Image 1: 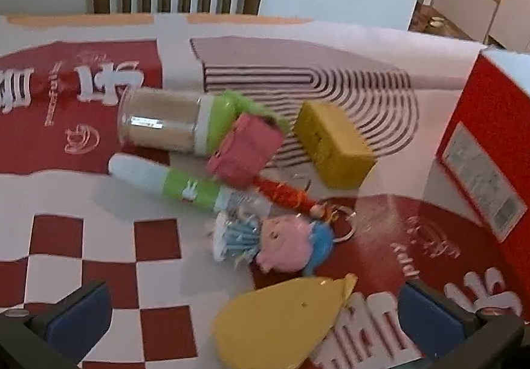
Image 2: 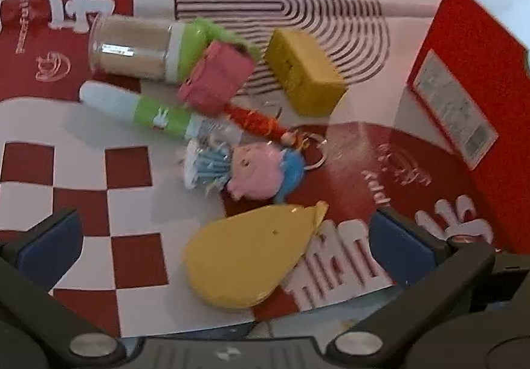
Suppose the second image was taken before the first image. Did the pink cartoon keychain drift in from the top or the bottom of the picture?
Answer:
the top
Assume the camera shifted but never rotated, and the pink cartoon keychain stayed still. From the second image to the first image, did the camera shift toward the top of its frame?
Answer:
yes
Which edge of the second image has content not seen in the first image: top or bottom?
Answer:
bottom
